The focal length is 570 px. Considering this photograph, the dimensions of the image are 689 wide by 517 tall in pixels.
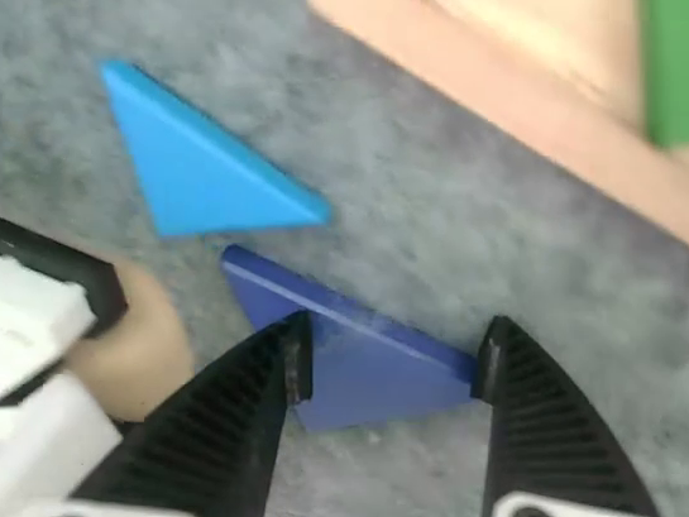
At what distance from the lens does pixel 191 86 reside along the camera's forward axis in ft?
0.350

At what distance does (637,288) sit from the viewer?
0.380 feet

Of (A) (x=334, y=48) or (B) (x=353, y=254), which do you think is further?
(B) (x=353, y=254)

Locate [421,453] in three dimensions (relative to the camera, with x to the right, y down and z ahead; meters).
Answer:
(0.020, 0.050, 0.149)

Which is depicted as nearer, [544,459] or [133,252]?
[544,459]

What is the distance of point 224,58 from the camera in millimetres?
103

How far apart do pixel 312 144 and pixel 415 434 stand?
79mm

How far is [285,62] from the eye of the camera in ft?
0.335

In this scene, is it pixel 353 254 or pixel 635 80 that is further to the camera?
pixel 353 254

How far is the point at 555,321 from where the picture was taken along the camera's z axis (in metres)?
0.125

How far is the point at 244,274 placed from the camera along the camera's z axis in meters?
0.124

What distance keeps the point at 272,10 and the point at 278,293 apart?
57 mm

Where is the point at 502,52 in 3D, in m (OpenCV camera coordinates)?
(0.025, -0.033, 0.092)

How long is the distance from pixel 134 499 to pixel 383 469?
0.286 feet

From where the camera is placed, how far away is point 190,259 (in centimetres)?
13.3

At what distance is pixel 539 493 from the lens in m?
0.082

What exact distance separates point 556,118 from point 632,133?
0.042 feet
